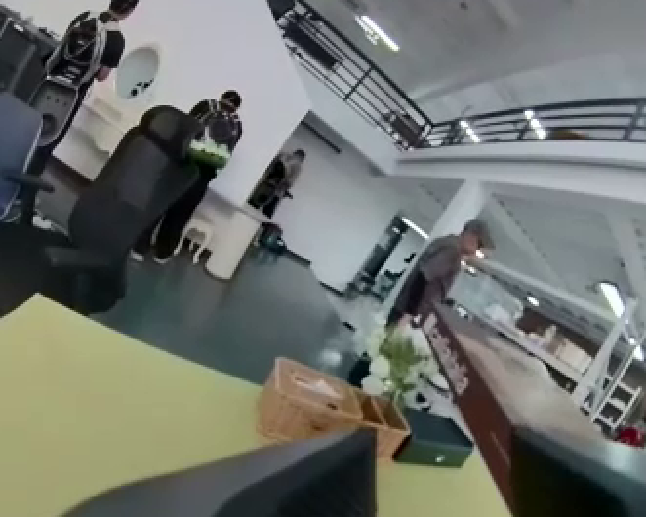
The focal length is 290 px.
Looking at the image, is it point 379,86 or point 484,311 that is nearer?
point 484,311

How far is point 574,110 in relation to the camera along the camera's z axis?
2483 mm

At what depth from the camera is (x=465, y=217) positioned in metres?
2.89

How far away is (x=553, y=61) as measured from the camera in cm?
289.9

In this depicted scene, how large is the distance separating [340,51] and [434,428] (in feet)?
17.82

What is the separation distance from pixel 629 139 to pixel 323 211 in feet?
16.06

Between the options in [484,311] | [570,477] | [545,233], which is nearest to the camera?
[570,477]

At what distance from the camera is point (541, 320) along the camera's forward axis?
4.32 meters

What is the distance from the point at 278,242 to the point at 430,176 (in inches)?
120.02

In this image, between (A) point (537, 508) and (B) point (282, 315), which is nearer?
(A) point (537, 508)

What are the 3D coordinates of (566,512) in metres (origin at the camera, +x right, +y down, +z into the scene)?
(0.052, 0.063, 0.038)

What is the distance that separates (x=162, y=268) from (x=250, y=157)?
1403 millimetres

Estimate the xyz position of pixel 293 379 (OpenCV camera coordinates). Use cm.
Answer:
(-6.4, 22.6, 55.3)

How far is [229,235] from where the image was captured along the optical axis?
3025mm

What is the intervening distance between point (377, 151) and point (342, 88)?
125.6cm

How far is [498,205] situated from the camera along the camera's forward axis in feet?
11.26

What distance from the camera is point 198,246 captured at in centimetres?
318.2

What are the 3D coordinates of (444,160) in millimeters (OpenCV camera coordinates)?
(1553, -1369, 3671)

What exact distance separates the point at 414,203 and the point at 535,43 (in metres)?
3.76

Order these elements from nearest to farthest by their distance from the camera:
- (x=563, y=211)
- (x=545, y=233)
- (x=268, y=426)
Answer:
(x=268, y=426)
(x=563, y=211)
(x=545, y=233)

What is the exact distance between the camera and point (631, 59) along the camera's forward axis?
6.481 ft

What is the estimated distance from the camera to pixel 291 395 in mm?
501

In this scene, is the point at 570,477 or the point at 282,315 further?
the point at 282,315
